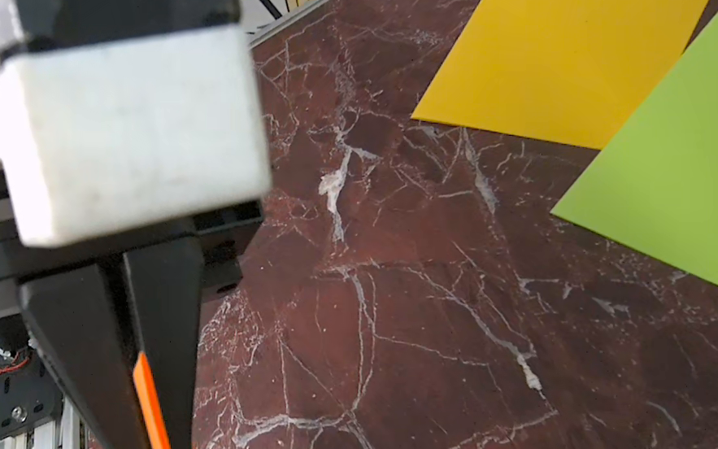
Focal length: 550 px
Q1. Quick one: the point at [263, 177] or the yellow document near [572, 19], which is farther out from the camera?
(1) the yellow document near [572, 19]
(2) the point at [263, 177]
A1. 1

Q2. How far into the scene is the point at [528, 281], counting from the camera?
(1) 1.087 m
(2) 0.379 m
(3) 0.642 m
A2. 2

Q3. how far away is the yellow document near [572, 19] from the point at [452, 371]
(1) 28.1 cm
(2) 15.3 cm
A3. 1

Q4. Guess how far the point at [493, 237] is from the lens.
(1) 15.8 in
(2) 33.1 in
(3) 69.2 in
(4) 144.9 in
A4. 1

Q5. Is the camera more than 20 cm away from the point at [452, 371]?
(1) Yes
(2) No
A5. 1

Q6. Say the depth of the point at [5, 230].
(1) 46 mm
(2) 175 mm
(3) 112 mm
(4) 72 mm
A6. 3

